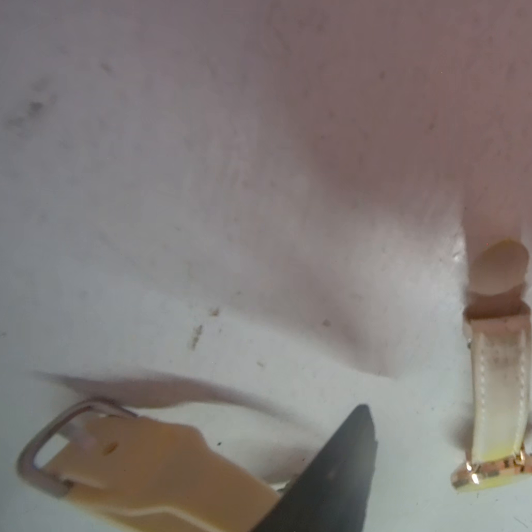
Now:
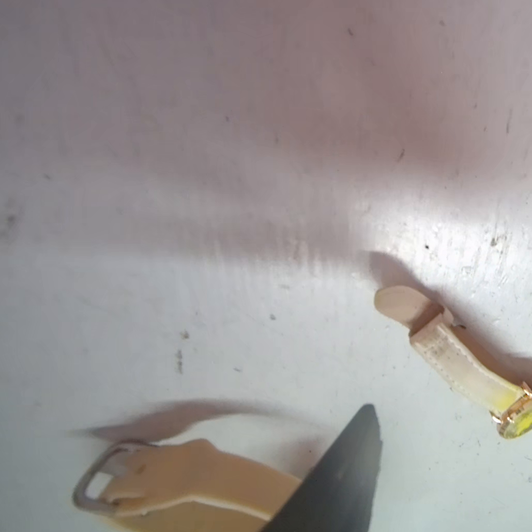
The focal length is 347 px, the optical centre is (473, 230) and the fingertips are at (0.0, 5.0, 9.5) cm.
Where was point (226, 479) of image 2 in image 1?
[209, 492]
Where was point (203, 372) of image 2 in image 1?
[219, 355]
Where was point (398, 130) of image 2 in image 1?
out of view
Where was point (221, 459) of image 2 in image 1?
[209, 463]
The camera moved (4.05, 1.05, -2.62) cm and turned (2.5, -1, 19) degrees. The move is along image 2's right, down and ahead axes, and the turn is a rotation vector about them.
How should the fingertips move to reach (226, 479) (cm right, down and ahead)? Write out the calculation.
Match in image 1: (209, 492)
Lens distortion: small
Corrected for the turn = (209, 492) rotated by (-2.5, 1, -19) degrees = (313, 587)
Disparity in y = 587 − 479 = 108 px
Pixels from centre = 587 − 230 = 357 px
Depth = (focal length × move down − pixels from centre × move ahead) / disparity = (347 × 1.05 − 357 × (-2.62)) / 108 = (364.35 − (-935.34)) / 108 = 1299.69 / 108 = 12.0 cm
Right of the camera ≈ -8.6 cm
Down from the camera ≈ 8.1 cm
Offset = (right, down, depth) − fingertips = (-8.6, 8.1, 12.0) − (0.0, 5.0, 9.5) = (-8.6, 3.1, 2.5) cm
Between the fingers? no
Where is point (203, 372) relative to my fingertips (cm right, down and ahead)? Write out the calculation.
Match in image 1: (219, 355)
Lens distortion: small
Corrected for the turn = (219, 355) rotated by (-2.5, 1, -19) degrees = (280, 447)
Disparity in x = 280 − 203 = 77 px
Pixels from centre = 280 − 473 = -193 px
Depth = (focal length × move right − pixels from centre × move ahead) / disparity = (347 × 4.05 − (-193) × (-2.62)) / 77 = (1405.35 − 505.66) / 77 = 899.69 / 77 = 11.7 cm
Right of the camera ≈ -9.1 cm
Down from the camera ≈ 4.5 cm
Offset = (right, down, depth) − fingertips = (-9.1, 4.5, 11.7) − (0.0, 5.0, 9.5) = (-9.1, -0.5, 2.2) cm
Between the fingers? no
